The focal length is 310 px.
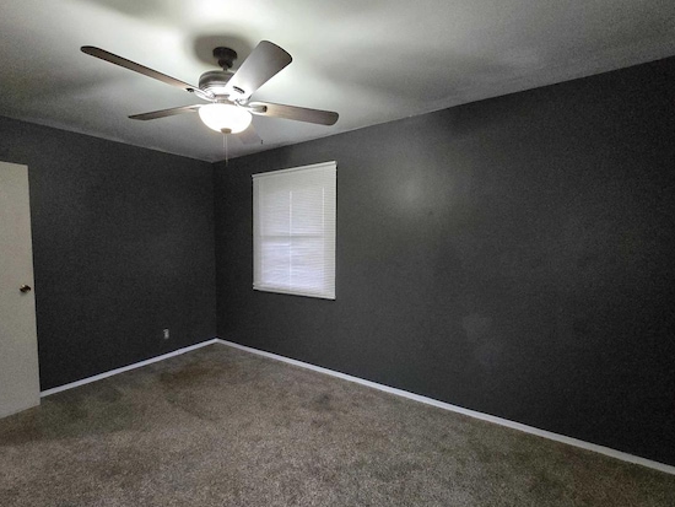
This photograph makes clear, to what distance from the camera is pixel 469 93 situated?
228cm

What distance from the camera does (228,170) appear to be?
395 cm

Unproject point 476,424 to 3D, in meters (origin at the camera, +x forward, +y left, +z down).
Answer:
(2.34, -1.03, 1.27)

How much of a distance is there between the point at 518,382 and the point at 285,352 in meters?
2.30

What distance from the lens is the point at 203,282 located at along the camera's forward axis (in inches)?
158

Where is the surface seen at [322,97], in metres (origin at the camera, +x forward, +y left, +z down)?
(2.29, 0.12, -1.15)

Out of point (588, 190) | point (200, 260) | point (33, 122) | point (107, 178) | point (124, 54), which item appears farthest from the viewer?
point (200, 260)

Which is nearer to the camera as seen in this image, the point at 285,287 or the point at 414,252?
the point at 414,252

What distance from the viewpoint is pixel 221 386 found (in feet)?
9.49

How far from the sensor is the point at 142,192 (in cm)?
338

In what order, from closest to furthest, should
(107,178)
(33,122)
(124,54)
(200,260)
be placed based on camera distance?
(124,54)
(33,122)
(107,178)
(200,260)

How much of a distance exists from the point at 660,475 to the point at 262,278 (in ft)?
11.4

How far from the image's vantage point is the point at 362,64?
1.86m

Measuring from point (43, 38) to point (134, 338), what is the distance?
9.17ft

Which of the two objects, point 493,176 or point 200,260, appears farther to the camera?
point 200,260

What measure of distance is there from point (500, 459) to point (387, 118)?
8.68 ft

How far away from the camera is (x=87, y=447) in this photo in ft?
6.52

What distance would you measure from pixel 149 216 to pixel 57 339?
4.77 ft

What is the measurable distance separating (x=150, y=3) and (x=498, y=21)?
1.59 m

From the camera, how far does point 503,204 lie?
7.57ft

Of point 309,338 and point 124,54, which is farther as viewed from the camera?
point 309,338

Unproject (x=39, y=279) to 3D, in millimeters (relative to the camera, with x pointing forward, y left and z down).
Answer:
(2676, 2653, 229)

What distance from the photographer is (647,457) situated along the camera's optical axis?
75.5 inches
